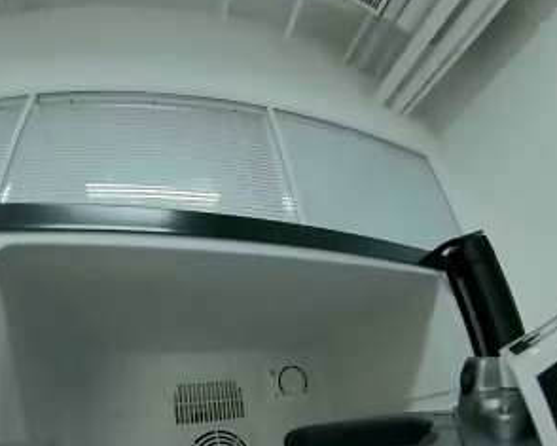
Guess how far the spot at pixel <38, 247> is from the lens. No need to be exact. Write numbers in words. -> Five inches.
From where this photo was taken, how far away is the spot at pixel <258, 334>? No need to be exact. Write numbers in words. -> Twelve inches.
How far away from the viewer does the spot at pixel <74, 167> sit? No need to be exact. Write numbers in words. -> Thirty-five inches.
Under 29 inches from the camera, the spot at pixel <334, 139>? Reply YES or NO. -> NO.
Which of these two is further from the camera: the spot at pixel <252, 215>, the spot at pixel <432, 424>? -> The spot at pixel <252, 215>.
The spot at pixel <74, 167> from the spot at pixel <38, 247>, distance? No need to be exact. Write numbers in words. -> Thirty-nine inches.
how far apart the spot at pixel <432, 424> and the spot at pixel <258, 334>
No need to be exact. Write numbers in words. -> Eight inches.
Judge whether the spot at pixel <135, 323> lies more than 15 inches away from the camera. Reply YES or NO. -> NO.
